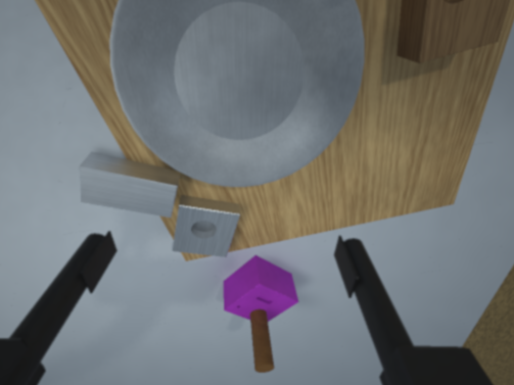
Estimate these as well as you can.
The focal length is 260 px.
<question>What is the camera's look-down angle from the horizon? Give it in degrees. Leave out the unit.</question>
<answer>53</answer>
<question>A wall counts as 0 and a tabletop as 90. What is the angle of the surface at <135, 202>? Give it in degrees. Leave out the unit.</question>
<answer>90</answer>
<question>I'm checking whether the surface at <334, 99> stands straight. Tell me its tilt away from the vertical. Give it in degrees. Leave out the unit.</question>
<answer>61</answer>
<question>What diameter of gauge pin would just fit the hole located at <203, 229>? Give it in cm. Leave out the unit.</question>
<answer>2.7</answer>
